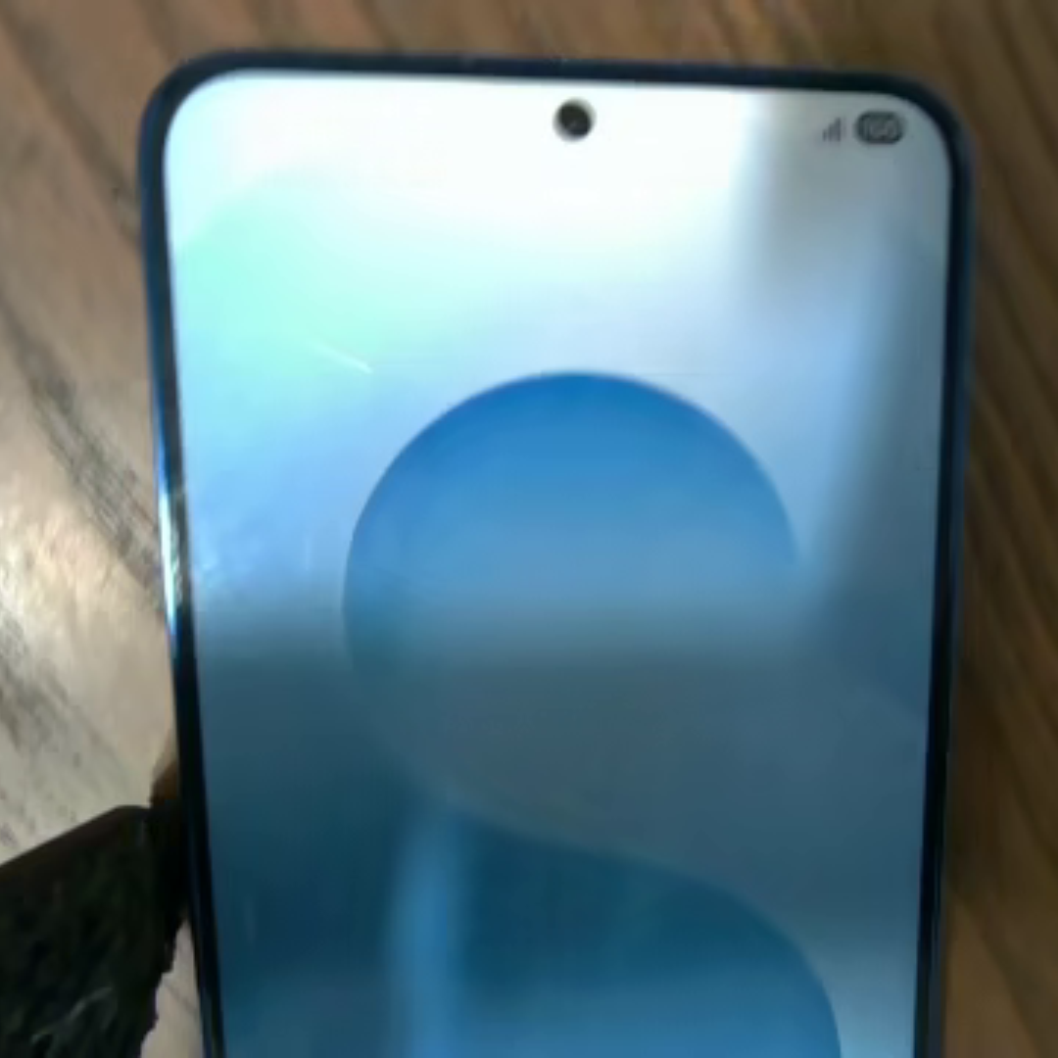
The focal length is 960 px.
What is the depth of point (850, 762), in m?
0.098
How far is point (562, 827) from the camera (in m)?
0.095
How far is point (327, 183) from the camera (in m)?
0.084
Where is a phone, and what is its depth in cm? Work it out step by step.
Location: (559, 292)
Edge pixels: (166, 555), (956, 555)
Apparent size = 956 - 166 = 790 px
Physical size: about 7.6 cm
Distance from the camera = focal length * physical size / apparent size = 960 * 7.6 / 790 = 9.2 cm
